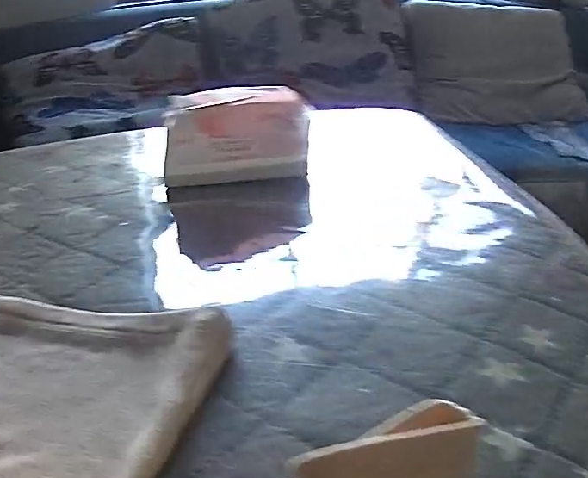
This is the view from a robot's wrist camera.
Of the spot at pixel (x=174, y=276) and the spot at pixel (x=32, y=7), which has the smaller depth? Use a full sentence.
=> For the spot at pixel (x=174, y=276) versus the spot at pixel (x=32, y=7), closer to the camera is the spot at pixel (x=174, y=276).
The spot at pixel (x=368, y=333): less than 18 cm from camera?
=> No
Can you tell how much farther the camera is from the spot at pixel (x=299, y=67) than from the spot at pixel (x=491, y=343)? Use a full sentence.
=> The depth of the spot at pixel (x=299, y=67) exceeds that of the spot at pixel (x=491, y=343) by 157.5 cm.
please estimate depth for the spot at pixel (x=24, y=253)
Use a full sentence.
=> Measured from the camera, the spot at pixel (x=24, y=253) is 41.3 cm away.
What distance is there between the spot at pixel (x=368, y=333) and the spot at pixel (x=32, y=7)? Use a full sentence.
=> The spot at pixel (x=368, y=333) and the spot at pixel (x=32, y=7) are 197.4 cm apart.
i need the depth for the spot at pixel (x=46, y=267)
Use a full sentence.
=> Along the camera's viewing axis, the spot at pixel (x=46, y=267) is 39.1 cm out.
